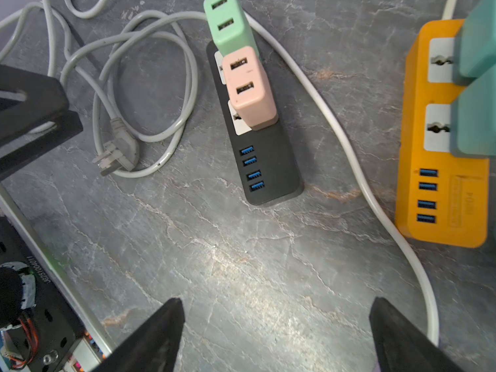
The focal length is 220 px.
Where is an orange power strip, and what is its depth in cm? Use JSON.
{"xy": [446, 233], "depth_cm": 15.5}
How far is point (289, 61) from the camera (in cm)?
22.3
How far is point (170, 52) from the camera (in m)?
0.27
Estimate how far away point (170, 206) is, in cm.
24.2
